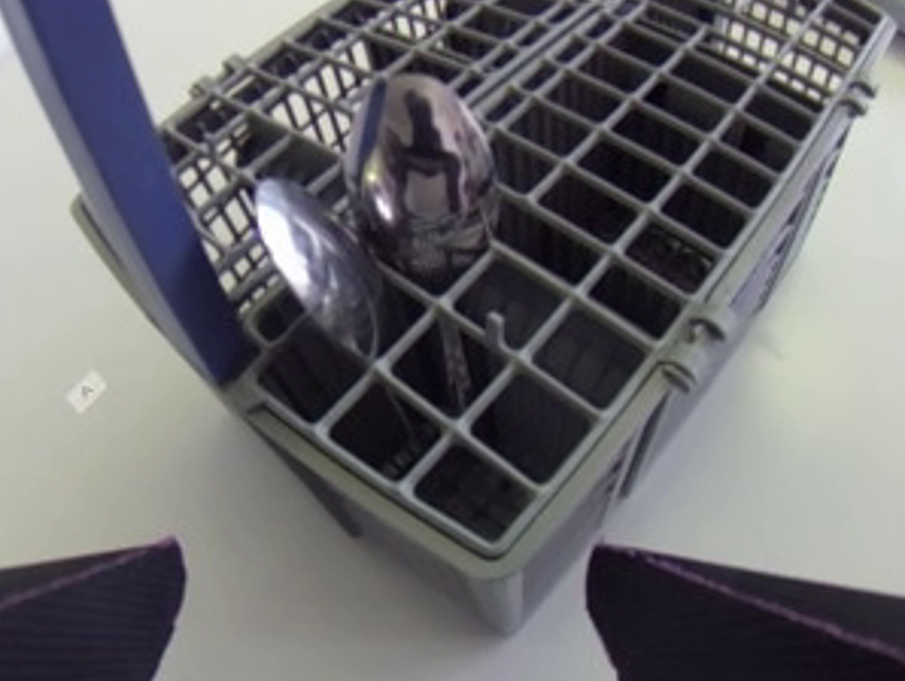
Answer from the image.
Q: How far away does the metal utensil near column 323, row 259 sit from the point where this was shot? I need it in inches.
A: Roughly 4.5 inches from the viewpoint.
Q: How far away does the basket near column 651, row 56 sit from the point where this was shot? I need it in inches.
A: Roughly 6.3 inches from the viewpoint.
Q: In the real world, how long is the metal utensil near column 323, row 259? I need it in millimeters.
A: Around 35 millimeters long.
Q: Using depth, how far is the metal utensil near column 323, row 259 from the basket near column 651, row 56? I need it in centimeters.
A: 11.5 centimeters or so.
